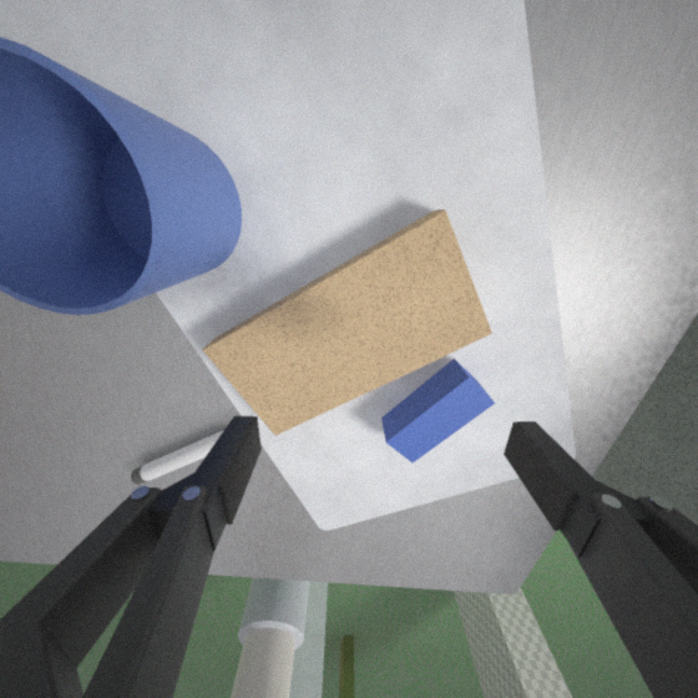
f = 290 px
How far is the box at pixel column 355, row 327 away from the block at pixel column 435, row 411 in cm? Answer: 9.3cm
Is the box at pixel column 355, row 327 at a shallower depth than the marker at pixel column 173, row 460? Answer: yes
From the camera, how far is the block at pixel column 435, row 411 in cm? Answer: 22.7cm
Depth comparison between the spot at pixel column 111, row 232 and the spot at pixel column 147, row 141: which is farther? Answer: the spot at pixel column 111, row 232
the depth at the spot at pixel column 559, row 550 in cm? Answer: 153.6cm
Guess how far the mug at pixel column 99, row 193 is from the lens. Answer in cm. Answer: 18.5cm
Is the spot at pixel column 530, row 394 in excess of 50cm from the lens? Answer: no
